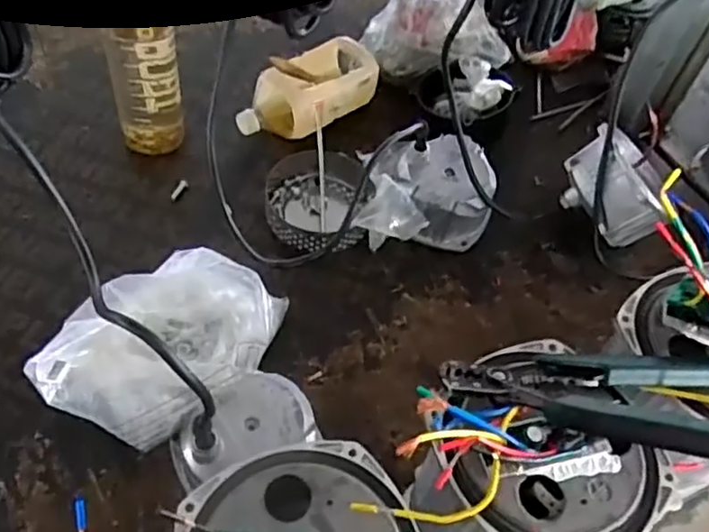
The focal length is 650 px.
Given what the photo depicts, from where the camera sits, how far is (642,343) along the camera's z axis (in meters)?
0.467

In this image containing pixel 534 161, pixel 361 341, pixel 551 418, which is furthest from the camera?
pixel 534 161

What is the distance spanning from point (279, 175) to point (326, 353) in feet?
0.859

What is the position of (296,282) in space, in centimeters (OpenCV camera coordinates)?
(-6.8, 1.9, 75.6)

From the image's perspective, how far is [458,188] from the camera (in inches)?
30.09

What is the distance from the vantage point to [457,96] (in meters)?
0.889

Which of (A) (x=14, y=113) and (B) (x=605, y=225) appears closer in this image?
(B) (x=605, y=225)

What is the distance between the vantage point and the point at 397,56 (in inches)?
36.43

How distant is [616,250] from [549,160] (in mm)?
190

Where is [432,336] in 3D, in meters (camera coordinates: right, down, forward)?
(0.087, 0.079, 0.728)

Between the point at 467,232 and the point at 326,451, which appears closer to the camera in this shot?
the point at 326,451

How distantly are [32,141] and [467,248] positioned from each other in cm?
59.3

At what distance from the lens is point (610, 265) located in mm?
799

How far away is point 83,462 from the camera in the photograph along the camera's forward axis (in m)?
0.594

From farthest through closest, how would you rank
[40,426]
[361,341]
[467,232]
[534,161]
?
[534,161]
[467,232]
[361,341]
[40,426]

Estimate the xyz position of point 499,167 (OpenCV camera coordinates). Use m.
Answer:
(0.198, -0.136, 0.905)

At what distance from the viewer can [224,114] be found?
35.44 inches

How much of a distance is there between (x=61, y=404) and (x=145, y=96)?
0.436 meters

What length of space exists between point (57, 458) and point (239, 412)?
0.621 ft

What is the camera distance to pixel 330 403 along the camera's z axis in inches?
26.33

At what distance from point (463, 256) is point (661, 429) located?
0.470 m

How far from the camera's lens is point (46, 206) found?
77.9cm

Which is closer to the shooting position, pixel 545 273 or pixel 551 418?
pixel 551 418
